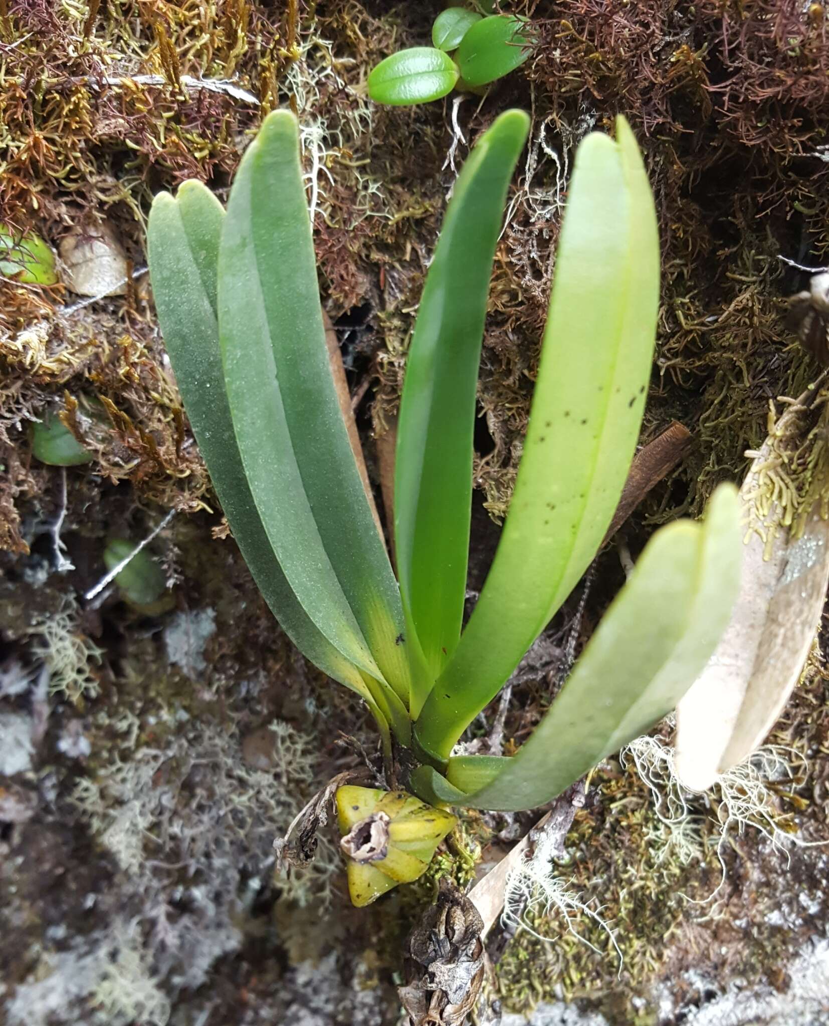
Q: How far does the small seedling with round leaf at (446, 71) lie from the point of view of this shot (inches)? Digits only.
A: 6.1
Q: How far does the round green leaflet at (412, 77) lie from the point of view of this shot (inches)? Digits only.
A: 6.0
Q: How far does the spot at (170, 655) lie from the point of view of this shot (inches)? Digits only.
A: 8.0
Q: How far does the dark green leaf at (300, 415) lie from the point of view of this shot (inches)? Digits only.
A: 5.0
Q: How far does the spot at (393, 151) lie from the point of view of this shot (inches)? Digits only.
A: 6.8
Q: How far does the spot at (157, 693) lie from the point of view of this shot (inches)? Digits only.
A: 8.1
